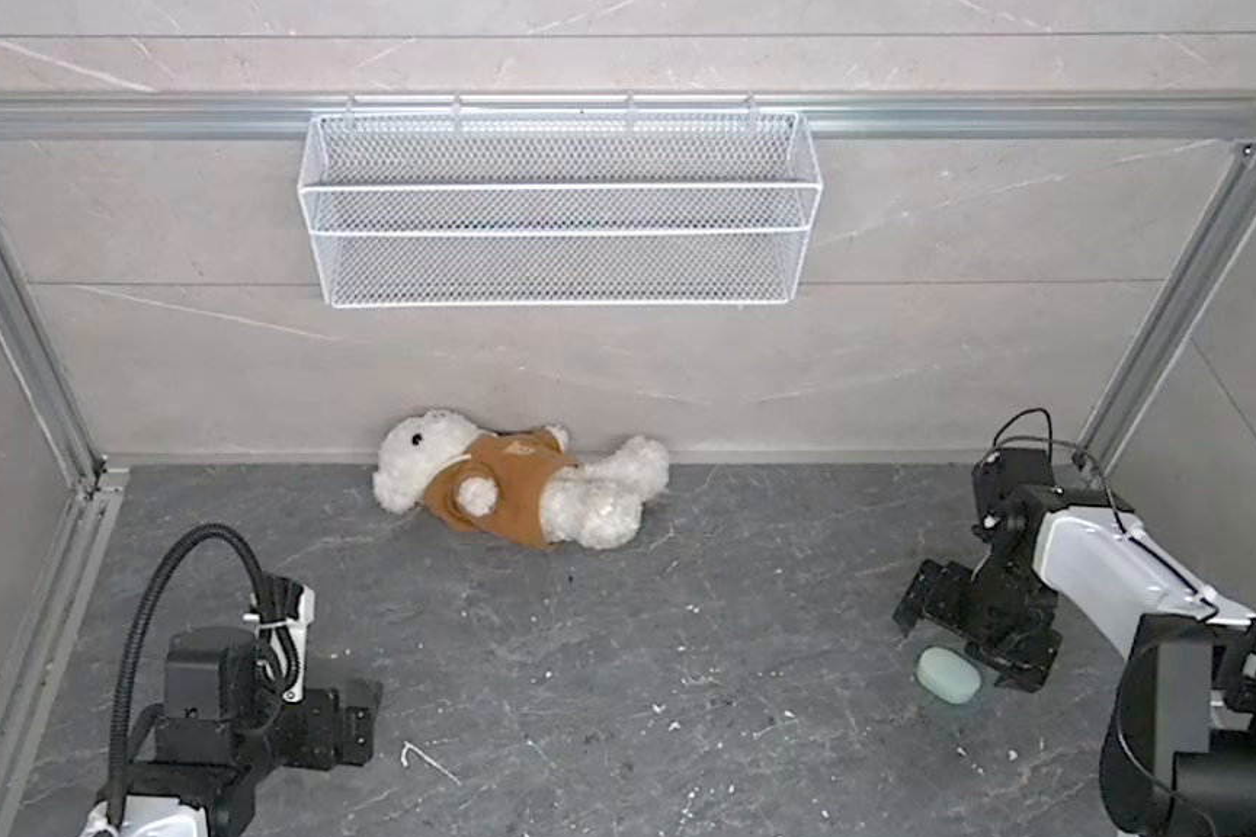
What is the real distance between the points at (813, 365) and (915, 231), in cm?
18.0
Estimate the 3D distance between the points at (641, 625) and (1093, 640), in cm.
46.3
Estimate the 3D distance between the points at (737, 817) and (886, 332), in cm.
54.6
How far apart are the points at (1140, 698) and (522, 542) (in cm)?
63.9
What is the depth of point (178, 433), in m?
1.243
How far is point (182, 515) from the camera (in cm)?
118.5
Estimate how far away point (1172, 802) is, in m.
0.581
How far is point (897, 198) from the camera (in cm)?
102.1
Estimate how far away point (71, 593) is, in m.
1.145
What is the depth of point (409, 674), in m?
1.050
